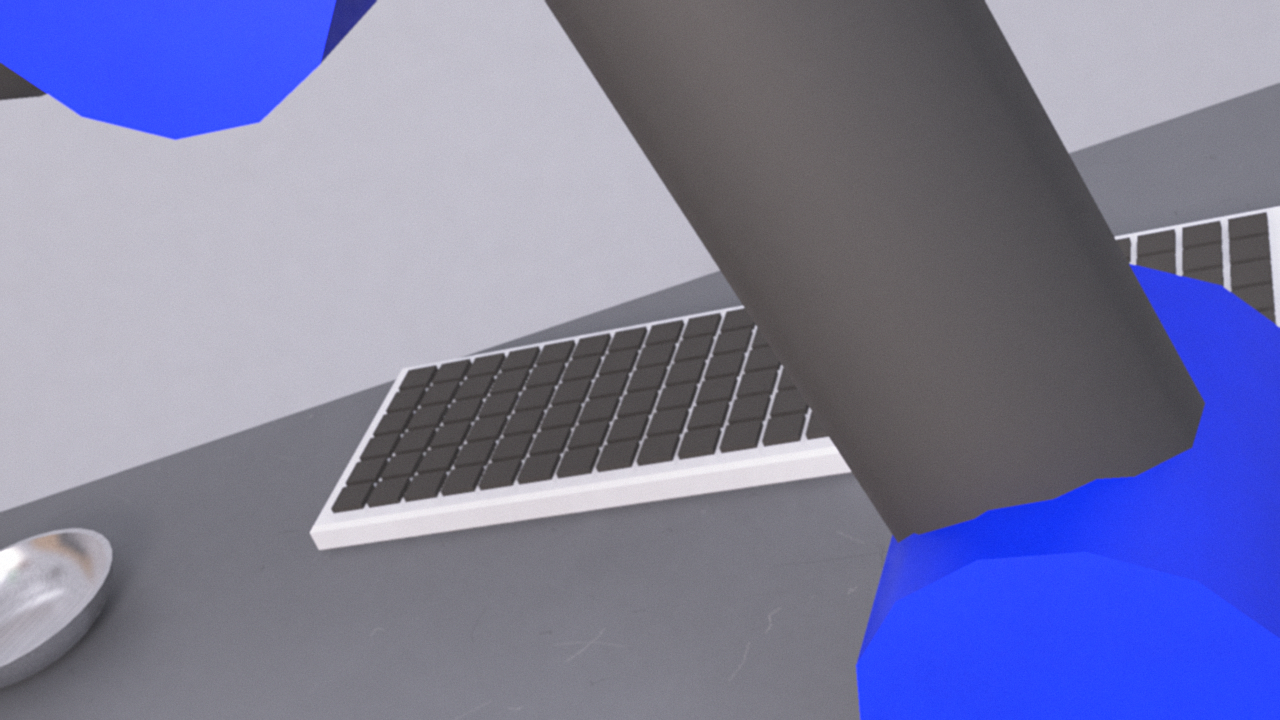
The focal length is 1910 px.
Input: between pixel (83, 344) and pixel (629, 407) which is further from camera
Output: Pixel (83, 344)
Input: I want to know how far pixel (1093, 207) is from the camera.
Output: About 0.344 metres
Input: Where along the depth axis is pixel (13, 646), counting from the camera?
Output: About 0.891 metres
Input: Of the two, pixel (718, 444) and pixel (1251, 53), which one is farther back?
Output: Pixel (1251, 53)
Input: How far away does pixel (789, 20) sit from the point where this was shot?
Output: About 0.304 metres
